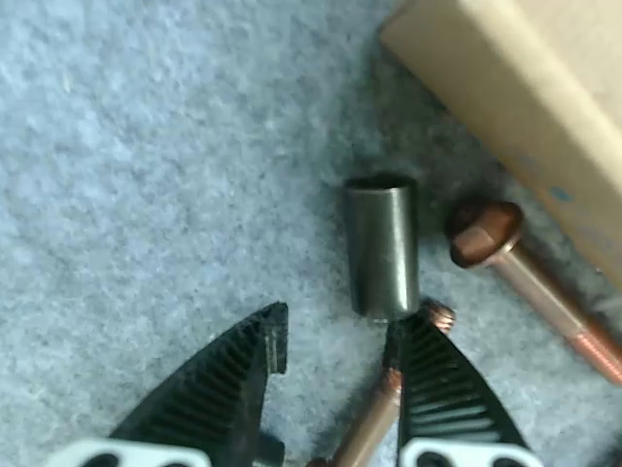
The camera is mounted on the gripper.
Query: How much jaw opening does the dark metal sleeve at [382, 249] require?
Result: approximately 0.017m
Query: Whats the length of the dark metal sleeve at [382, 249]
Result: approximately 0.038m
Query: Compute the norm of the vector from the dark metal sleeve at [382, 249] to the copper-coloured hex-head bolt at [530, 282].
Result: approximately 0.041m
